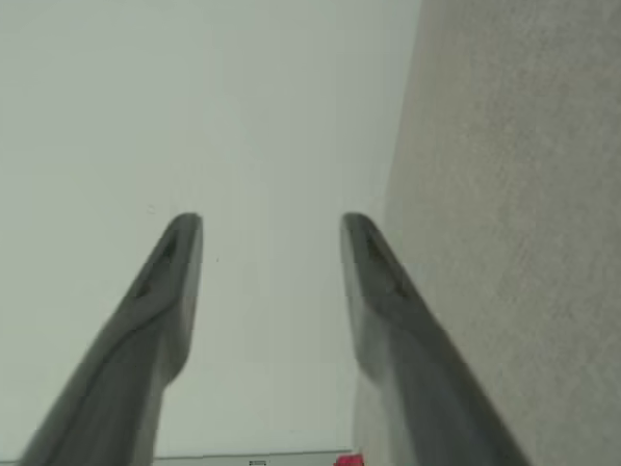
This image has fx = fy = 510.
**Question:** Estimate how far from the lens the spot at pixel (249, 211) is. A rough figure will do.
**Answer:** 29 in

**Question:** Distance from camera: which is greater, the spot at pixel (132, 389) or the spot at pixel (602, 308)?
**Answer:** The spot at pixel (602, 308)

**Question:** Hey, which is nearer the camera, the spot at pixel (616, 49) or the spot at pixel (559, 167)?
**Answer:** The spot at pixel (616, 49)

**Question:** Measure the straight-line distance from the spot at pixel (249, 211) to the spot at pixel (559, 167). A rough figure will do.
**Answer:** 22 in

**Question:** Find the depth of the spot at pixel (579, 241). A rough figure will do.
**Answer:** 8 in

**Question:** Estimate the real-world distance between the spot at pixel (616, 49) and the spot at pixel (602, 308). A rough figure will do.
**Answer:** 3 in

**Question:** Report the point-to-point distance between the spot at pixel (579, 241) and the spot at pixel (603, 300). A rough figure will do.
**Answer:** 1 in

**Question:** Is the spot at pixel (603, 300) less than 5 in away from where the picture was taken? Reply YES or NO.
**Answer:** NO

